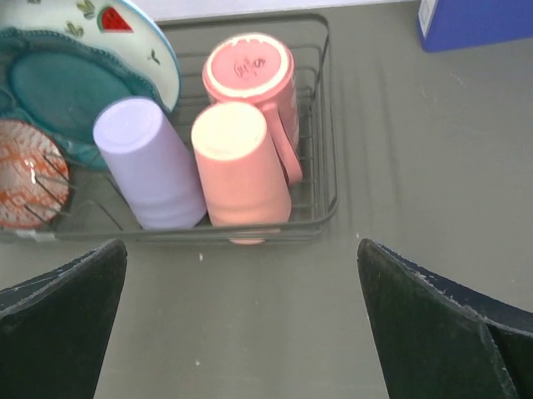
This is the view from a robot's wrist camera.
Question: If the cup were slid sideways to the farther side edge of the photo, which edge would it reach, right or left?
[A] left [B] right
Answer: B

Question: If you cut the photo in half but wanted to keep the cup, which half would you keep, right or left?
[A] right [B] left
Answer: B

